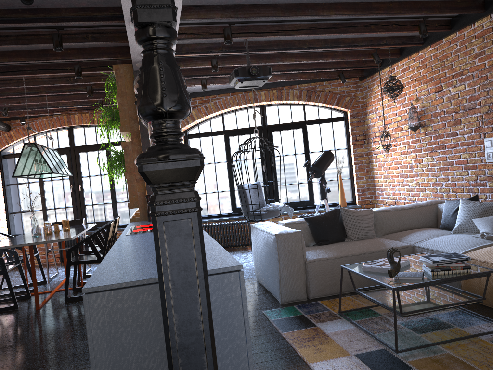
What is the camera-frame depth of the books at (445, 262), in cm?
292.0
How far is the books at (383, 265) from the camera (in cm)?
319.0
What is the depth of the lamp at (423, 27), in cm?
469.6
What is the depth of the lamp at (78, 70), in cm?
492.3
